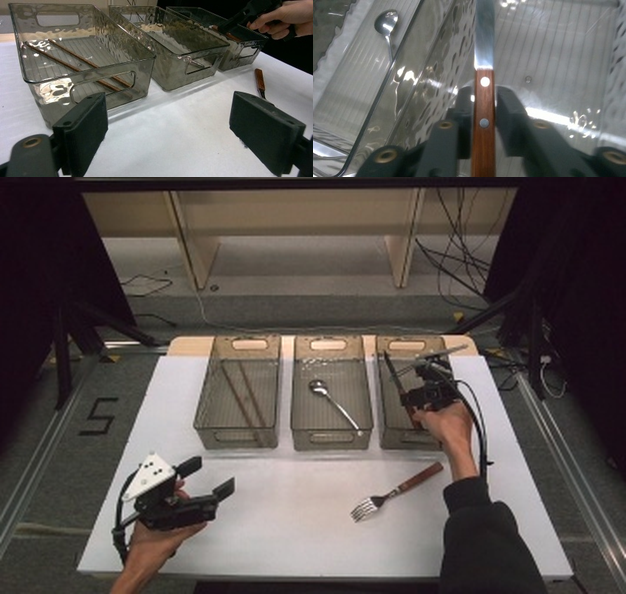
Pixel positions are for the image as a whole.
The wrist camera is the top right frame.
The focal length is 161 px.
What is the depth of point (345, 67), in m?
0.22
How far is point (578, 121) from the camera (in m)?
0.15
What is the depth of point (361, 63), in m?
0.22
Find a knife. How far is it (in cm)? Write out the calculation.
Location: (483, 96)
Edges: (474, 88), (494, 88)
Apparent span = 494 - 474 = 20 px
True span ≈ 1.0 cm
Distance from the camera = focal length × true span / apparent span = 161 × 1.0 / 20 = 8.1 cm
